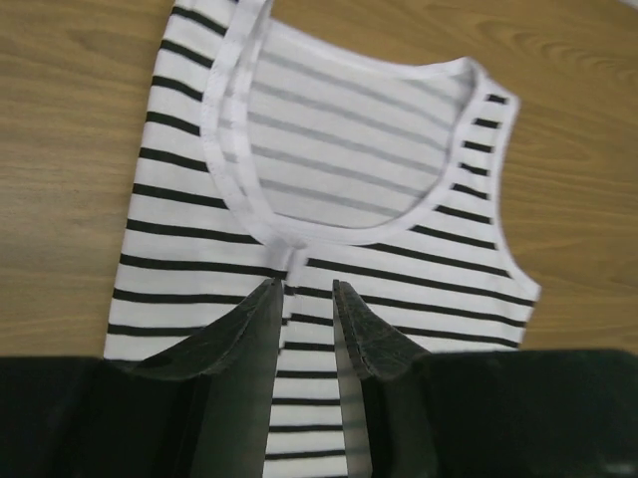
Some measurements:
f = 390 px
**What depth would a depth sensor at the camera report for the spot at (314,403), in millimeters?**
267 mm

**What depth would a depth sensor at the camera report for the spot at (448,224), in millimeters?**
296 mm

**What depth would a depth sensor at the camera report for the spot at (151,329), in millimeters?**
225 mm

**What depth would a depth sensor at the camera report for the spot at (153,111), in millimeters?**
216 mm

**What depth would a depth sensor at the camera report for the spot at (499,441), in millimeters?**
30 mm

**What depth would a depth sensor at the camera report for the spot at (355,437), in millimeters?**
68 mm

